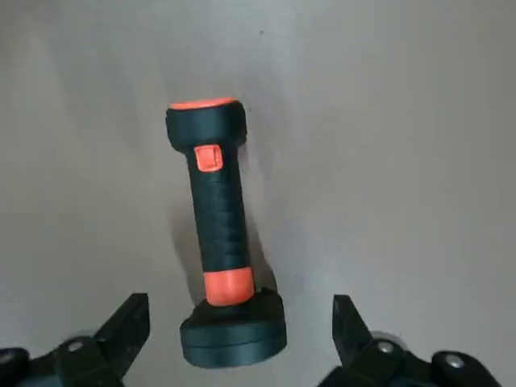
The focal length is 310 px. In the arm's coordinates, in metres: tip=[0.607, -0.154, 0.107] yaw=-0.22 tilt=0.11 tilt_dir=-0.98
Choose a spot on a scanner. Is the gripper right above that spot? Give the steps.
Scanner: pixel (222, 241)
Spot straight below the gripper: (242, 265)
Offset right in the image ≈ -0.012 m
Offset up in the image ≈ 0.016 m
Image right, in the arm's axes = (cos(yaw), sin(yaw)) = (cos(-0.22), sin(-0.22)) = (0.976, -0.218)
Image up, in the arm's axes = (-sin(yaw), cos(yaw)) = (0.218, 0.976)
Move = offset right × image right + offset up × image up = -0.012 × (0.976, -0.218) + 0.016 × (0.218, 0.976) = (-0.008, 0.018) m
New position = tip + move = (0.607, -0.154) + (-0.008, 0.018) = (0.599, -0.136) m
Length of the move = √((-0.008)² + 0.018²) = 0.01970 m
Lined up (within 0.02 m)? 0.01970 < 0.02, so yes
